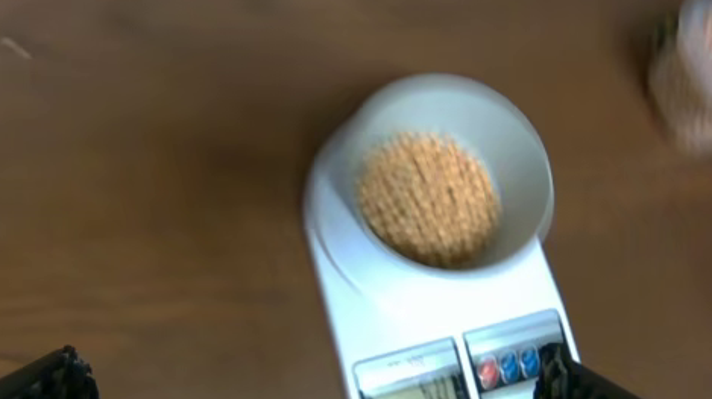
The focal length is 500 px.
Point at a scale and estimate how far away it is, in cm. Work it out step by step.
Position in the image: (441, 331)
Endpoints: (323, 293), (541, 239)
Apparent span = √((541 − 323)² + (293 − 239)²) = 225 px
True span ≈ 13.1 cm
Depth = focal length × true span ÷ apparent span = 500 × 13.1 ÷ 225 = 29.1 cm
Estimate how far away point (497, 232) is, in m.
0.30
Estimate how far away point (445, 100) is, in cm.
30.3
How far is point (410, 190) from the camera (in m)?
0.30
